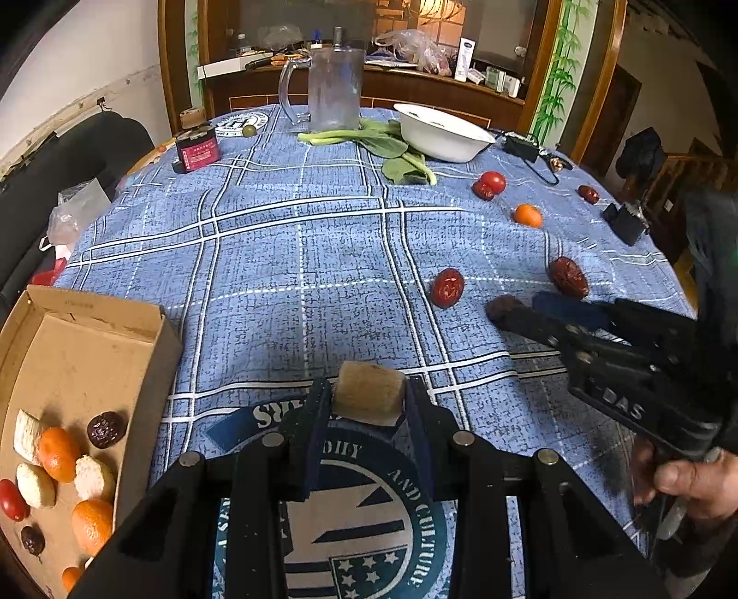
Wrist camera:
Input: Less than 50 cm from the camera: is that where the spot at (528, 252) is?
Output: yep
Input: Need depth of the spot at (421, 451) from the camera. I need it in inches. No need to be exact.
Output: 3 in
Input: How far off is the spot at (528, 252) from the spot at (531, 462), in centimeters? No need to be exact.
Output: 22 cm
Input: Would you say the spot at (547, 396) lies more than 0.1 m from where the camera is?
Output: yep
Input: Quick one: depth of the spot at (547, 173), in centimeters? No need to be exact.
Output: 41 cm
